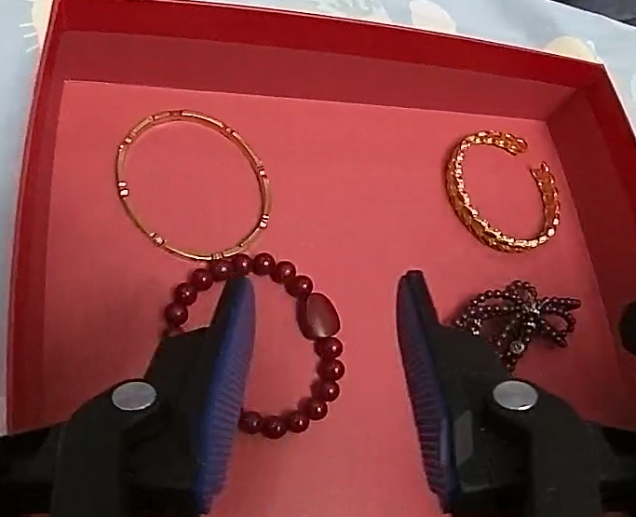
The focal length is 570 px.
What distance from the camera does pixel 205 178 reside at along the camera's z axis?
0.688 feet

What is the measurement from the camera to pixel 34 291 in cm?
15.8

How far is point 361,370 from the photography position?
204 millimetres

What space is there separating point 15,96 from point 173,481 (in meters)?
0.18

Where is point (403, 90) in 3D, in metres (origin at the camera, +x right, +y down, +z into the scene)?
(0.038, -0.072, 0.239)

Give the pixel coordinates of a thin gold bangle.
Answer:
(193, 190)

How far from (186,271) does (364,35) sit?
0.11 metres

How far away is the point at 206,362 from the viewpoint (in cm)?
9.5

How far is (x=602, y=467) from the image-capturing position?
71 mm

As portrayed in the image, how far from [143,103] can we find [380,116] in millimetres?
102

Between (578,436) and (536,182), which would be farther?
(536,182)

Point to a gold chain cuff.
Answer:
[502,192]

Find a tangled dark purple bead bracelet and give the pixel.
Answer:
(523, 325)

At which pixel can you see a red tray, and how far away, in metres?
(323, 22), 0.195 metres

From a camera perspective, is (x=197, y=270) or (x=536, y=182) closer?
(x=197, y=270)

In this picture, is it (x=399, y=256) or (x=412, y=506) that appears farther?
(x=399, y=256)

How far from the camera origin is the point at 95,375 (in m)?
0.17

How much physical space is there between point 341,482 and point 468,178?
0.14 meters

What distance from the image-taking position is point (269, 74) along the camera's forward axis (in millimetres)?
218

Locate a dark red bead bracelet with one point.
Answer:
(314, 367)

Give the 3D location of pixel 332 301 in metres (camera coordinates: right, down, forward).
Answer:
(0.005, 0.016, 0.210)

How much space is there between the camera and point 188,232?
201 millimetres
